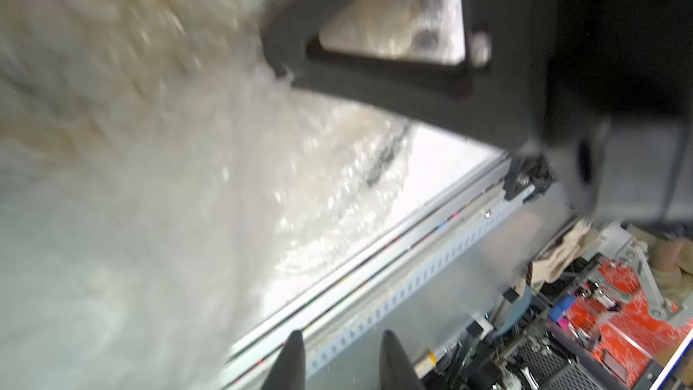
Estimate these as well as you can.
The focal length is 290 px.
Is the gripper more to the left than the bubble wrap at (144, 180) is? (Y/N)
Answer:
N
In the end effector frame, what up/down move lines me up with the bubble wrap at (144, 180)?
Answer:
Jog 4.0 centimeters up.
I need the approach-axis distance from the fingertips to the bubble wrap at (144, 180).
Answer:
About 3.2 centimeters.
